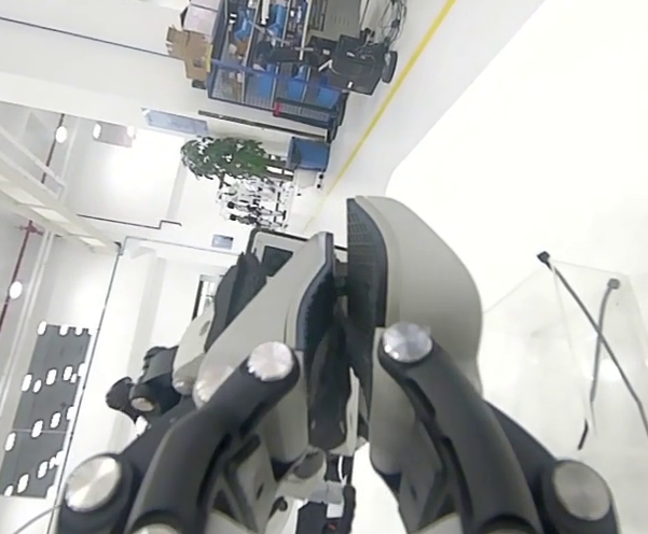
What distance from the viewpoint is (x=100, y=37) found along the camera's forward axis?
5517 millimetres

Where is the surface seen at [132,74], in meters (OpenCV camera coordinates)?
(-2.253, -2.290, 5.541)

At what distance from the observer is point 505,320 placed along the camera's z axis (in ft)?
1.16

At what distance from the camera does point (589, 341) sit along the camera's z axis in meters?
0.26

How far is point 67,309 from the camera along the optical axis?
823.8 cm

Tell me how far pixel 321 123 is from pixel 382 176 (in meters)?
2.65

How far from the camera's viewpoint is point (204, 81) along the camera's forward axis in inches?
217.41

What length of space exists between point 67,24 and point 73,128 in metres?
3.16

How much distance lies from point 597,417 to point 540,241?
4.71 inches

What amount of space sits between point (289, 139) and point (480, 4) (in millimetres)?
4206

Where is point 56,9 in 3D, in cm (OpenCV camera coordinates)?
(-312.5, -304.7, 547.7)

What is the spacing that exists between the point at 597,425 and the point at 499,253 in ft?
0.52

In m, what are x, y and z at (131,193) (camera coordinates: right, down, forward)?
(-3.316, -1.315, 8.308)

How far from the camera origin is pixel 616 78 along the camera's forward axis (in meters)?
0.27

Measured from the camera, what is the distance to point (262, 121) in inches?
231.17

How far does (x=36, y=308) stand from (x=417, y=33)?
25.339ft

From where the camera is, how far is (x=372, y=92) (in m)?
4.10

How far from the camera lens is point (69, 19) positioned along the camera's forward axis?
5.49 metres
